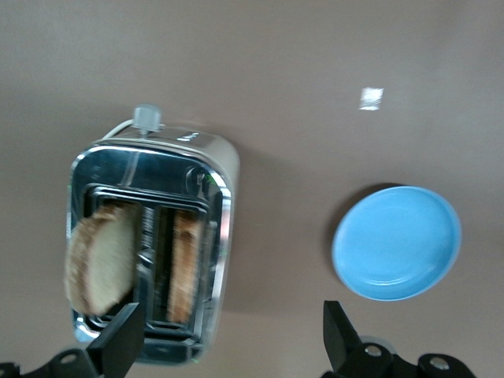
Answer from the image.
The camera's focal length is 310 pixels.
pre-approach gripper alignment for the slice at (100, 252):
0.122 meters left, 0.002 meters up
pre-approach gripper alignment for the toaster:
0.072 meters left, 0.073 meters up
L/R of the blue plate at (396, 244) w.r.t. gripper:
right
the blue plate ahead of fingertips along the gripper's pointing direction:
0.325 meters
gripper advance to level with the slice at (100, 252):
0.096 meters
the toaster forward separation from fingertips along the gripper's axis:
0.113 meters
